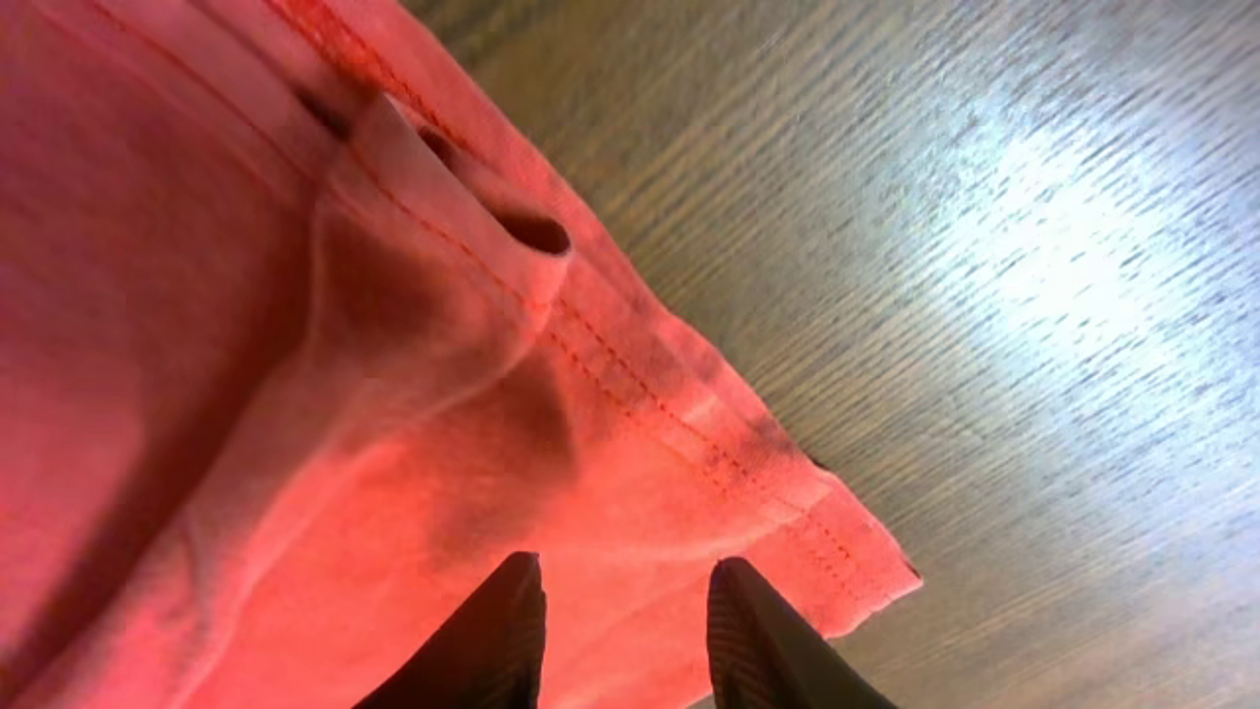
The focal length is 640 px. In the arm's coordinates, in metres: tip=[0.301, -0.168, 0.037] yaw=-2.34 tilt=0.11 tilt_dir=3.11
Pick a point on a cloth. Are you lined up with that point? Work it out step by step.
Cloth: pixel (361, 385)
Where the gripper would land: (610, 422)
Offset right in the picture ≈ -0.048 m
Offset up in the picture ≈ 0.012 m
Picture right, in the arm's axes = (cos(yaw), sin(yaw)) = (cos(-2.34), sin(-2.34)) = (-0.696, -0.718)
Picture up, in the arm's axes = (-sin(yaw), cos(yaw)) = (0.718, -0.696)
Move = offset right * picture right + offset up * picture up = -0.048 * (-0.696, -0.718) + 0.012 * (0.718, -0.696) = (0.042, 0.026) m
Goal = tip + move = (0.301, -0.168) + (0.042, 0.026) = (0.343, -0.142) m
Length of the move = sqrt(0.042^2 + 0.026^2) = 0.049 m
Lined up (within 0.02 m)? 0.049 >= 0.02, so no
